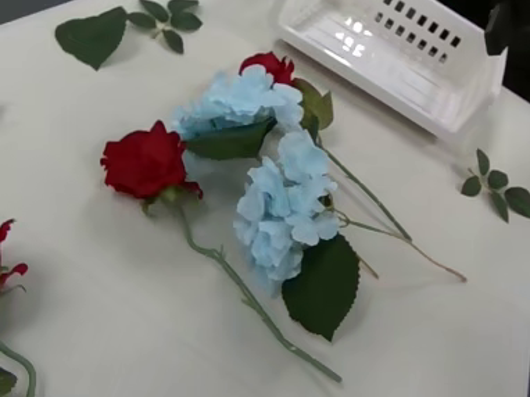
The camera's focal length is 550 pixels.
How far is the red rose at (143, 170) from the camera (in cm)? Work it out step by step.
Actual size ≈ 7.4 cm
Opposite edges: (107, 184), (182, 157)
Size in pixels = √((182 − 107)² + (184 − 157)²) = 80 px
Distance = focal length × actual size / size in pixels = 550 × 7.4 / 80 = 50.9 cm
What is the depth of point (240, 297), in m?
0.515
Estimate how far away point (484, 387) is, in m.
0.563
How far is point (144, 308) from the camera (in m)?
0.465
